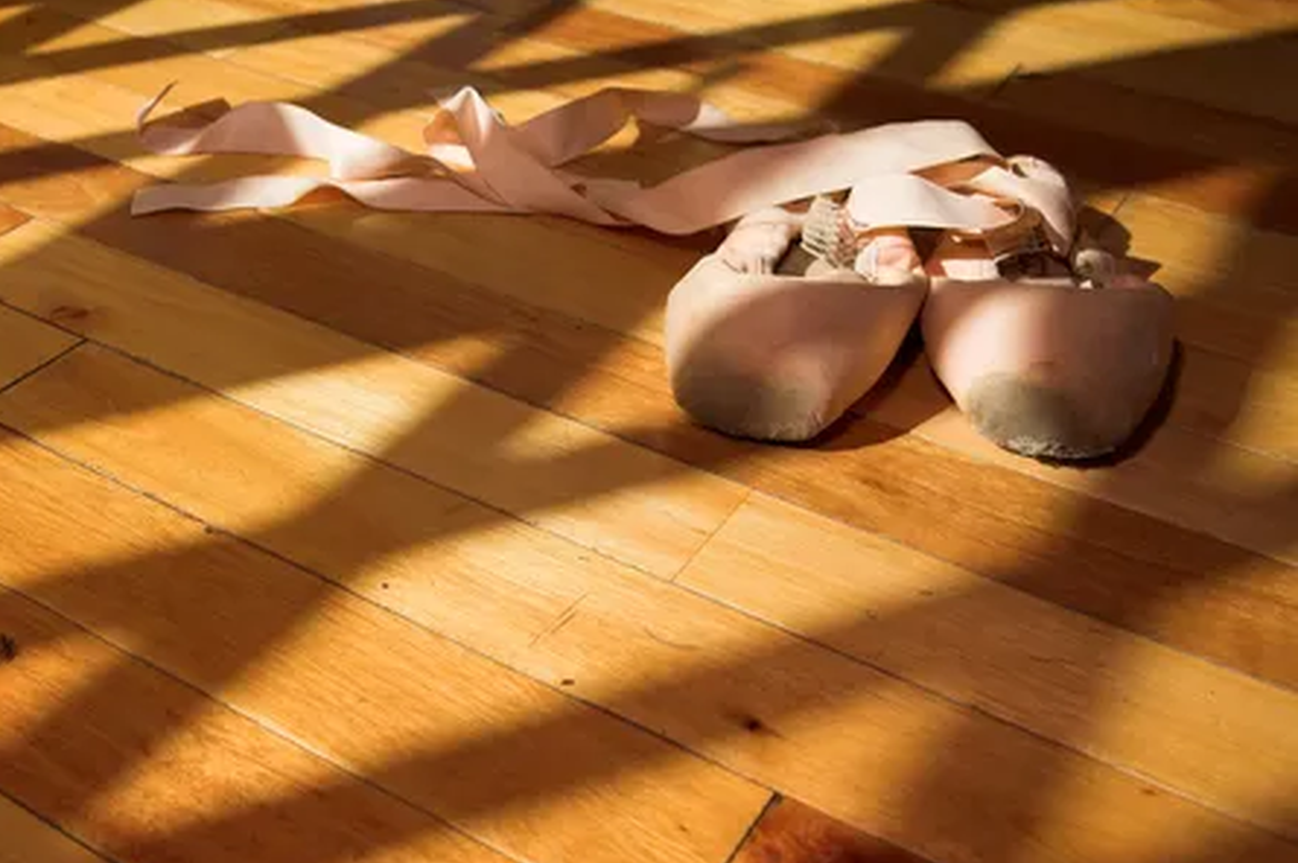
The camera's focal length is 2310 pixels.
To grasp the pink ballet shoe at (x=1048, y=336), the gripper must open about 70 mm.
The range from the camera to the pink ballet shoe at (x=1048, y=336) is 741 mm.
